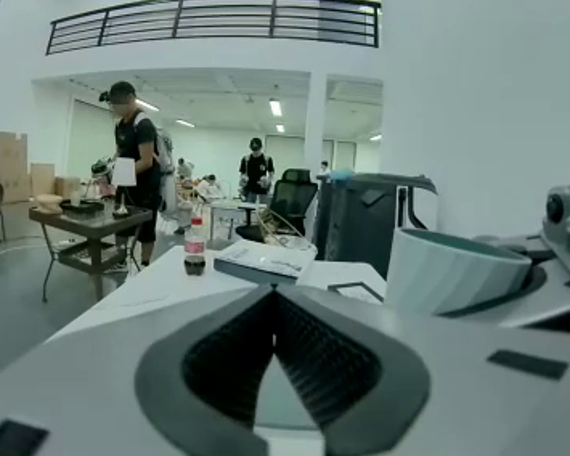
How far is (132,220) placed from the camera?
4.599 ft

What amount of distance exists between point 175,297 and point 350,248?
1179mm

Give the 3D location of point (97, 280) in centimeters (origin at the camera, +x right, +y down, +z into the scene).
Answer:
(-111.1, 37.3, 125.8)

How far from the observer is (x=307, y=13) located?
253.1 centimetres

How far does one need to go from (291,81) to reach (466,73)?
8.111ft

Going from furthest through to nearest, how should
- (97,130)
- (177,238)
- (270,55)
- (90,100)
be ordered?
(97,130) → (90,100) → (177,238) → (270,55)

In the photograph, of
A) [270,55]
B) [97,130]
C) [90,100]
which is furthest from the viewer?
[97,130]

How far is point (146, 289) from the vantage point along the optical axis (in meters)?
0.547

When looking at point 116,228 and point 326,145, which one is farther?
point 326,145

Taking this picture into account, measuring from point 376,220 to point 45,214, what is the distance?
6.544 feet

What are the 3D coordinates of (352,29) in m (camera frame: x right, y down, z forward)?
(1.013, -2.693, 2.578)

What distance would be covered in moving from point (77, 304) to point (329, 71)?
345.2cm

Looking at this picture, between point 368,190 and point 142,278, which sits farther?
point 368,190

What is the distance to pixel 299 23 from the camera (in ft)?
8.448

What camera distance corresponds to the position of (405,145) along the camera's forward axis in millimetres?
2212

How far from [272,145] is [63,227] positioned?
5.361m

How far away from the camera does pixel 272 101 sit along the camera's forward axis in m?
3.954

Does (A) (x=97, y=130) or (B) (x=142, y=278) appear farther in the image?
(A) (x=97, y=130)

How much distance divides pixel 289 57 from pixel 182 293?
120.63 inches

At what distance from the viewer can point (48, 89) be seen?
3.089 metres

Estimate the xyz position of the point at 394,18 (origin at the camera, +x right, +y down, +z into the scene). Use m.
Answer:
(1.418, -2.452, 2.103)

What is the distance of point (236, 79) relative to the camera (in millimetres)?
3079

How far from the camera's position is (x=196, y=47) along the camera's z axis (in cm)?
256.0
